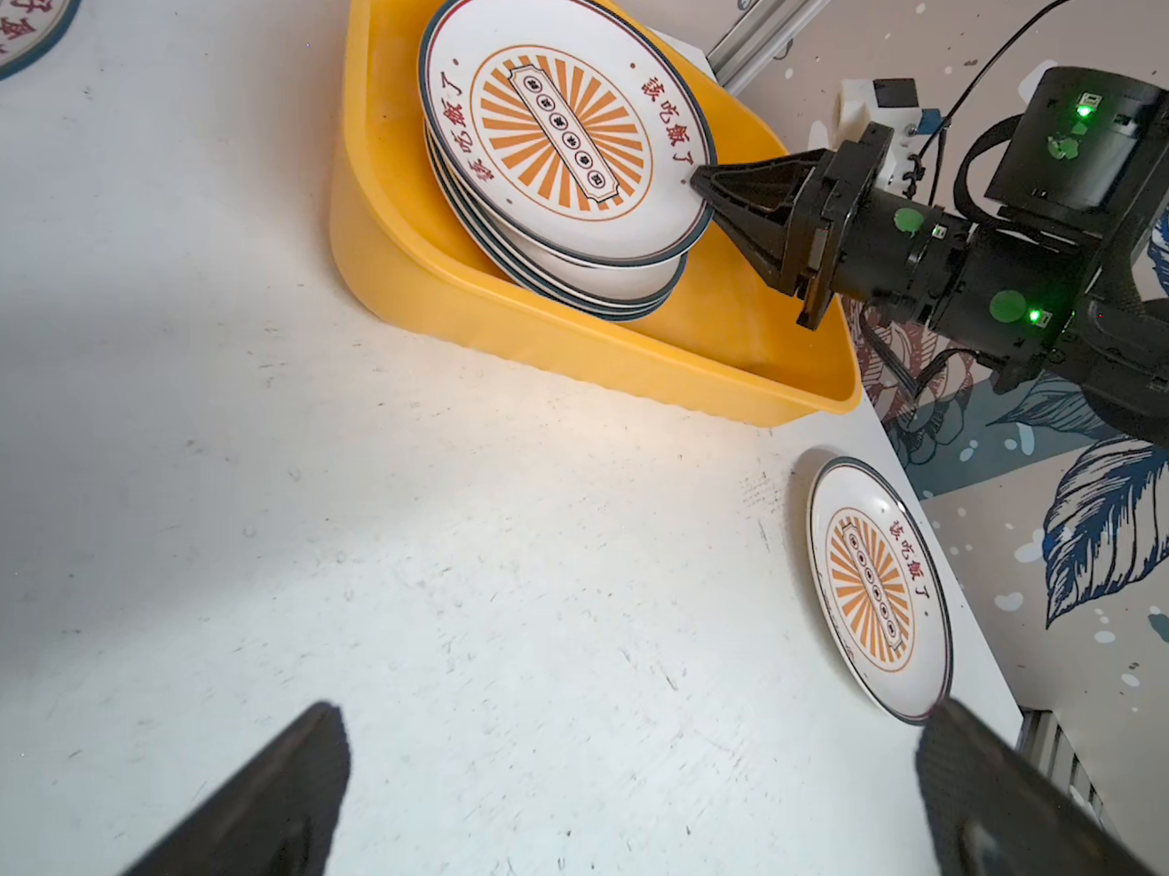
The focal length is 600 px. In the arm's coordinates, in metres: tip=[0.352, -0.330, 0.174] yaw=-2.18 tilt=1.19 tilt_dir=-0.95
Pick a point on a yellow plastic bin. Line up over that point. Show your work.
Yellow plastic bin: at (520, 327)
Where the gripper would land: (310, 784)
Error right in the picture ≈ 0.028 m
Error up in the picture ≈ 0.161 m
Picture right, in the arm's axes = (cos(yaw), sin(yaw)) = (cos(-2.18), sin(-2.18)) = (-0.572, -0.820)
Picture up, in the arm's axes = (-sin(yaw), cos(yaw)) = (0.820, -0.572)
Move = error right * picture right + error up * picture up = 0.028 * (-0.572, -0.820) + 0.161 * (0.820, -0.572) = (0.116, -0.115) m
Target = tip + move = (0.352, -0.330) + (0.116, -0.115) = (0.468, -0.445) m
Distance to move = sqrt(0.116^2 + (-0.115)^2) = 0.163 m
Lined up before moving (within 0.02 m)? 0.163 >= 0.02, so no
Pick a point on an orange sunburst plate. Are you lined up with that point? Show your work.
Orange sunburst plate: at (561, 119)
Where the gripper would land: (310, 784)
Error right in the picture ≈ 0.039 m
Error up in the picture ≈ 0.318 m
Picture right, in the arm's axes = (cos(yaw), sin(yaw)) = (cos(-2.18), sin(-2.18)) = (-0.572, -0.820)
Picture up, in the arm's axes = (-sin(yaw), cos(yaw)) = (0.820, -0.572)
Move = error right * picture right + error up * picture up = 0.039 * (-0.572, -0.820) + 0.318 * (0.820, -0.572) = (0.238, -0.214) m
Target = tip + move = (0.352, -0.330) + (0.238, -0.214) = (0.590, -0.544) m
Distance to move = sqrt(0.238^2 + (-0.214)^2) = 0.320 m
Lined up (within 0.02 m)? 0.320 >= 0.02, so no
